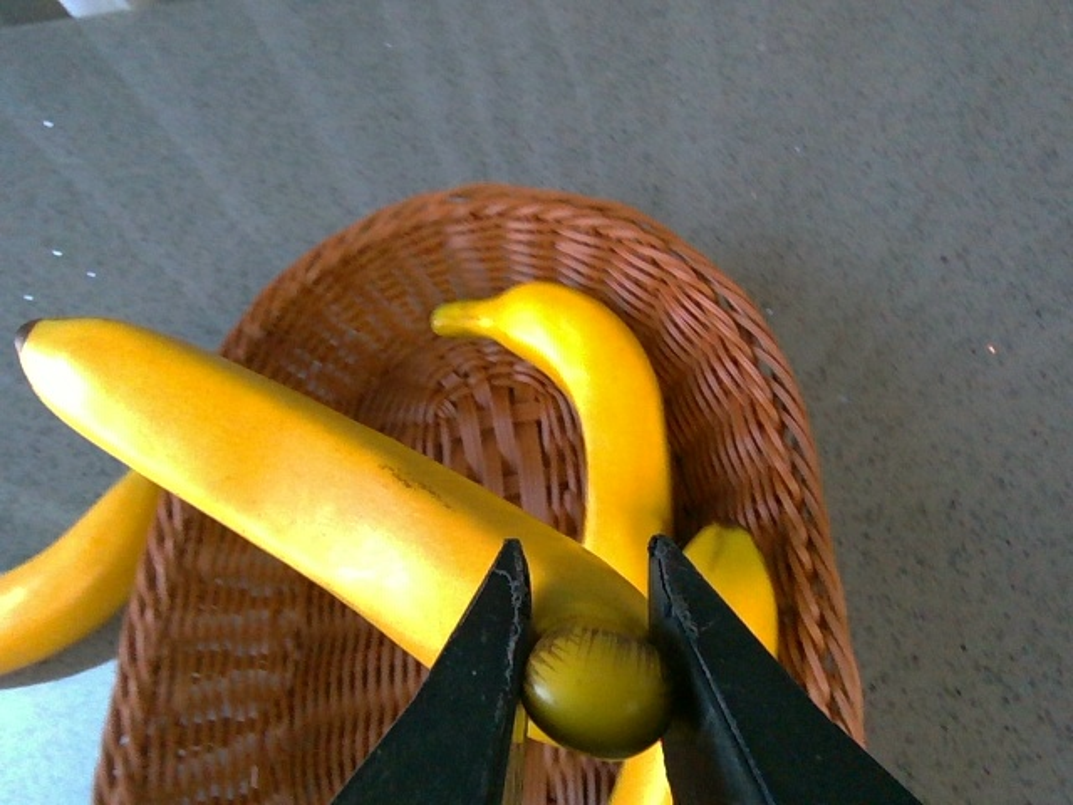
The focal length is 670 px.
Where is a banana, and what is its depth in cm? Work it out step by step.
Pixel: (64, 591)
Opposite edges: (51, 546), (108, 616)
Size in the image = √((108 − 51)² + (616 − 546)²) = 90 px
Actual size ≈ 3.9 cm
Depth = focal length × actual size / size in the image = 670 × 3.9 / 90 = 29.0 cm
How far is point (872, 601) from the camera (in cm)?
26.4
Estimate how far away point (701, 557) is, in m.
0.211
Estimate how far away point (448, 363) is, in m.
0.316
